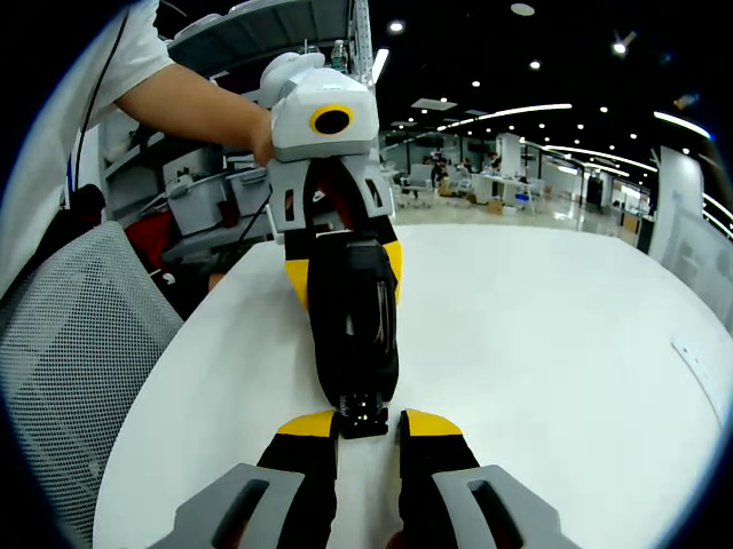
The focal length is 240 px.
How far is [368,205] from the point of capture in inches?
7.59

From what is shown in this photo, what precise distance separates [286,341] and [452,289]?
193 millimetres

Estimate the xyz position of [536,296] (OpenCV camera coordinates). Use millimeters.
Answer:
(206, 8, 249)

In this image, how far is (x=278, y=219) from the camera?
171 millimetres

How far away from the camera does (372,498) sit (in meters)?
0.091

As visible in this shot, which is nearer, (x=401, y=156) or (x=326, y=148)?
(x=326, y=148)

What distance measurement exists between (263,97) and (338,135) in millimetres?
895

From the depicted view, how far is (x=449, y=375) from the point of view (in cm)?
16.6

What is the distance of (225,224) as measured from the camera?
1.070 meters

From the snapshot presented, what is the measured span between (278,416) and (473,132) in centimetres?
675.4

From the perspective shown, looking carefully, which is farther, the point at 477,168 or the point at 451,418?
the point at 477,168

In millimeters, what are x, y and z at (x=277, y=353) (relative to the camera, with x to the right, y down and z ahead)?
(-79, 55, 194)

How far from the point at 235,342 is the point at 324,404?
11.8cm

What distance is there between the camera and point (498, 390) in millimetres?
146

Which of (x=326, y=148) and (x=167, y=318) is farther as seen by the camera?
(x=167, y=318)

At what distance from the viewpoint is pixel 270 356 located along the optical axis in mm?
192

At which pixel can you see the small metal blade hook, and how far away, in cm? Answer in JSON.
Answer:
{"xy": [364, 418], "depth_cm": 11.9}

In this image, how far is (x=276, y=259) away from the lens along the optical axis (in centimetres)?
39.4
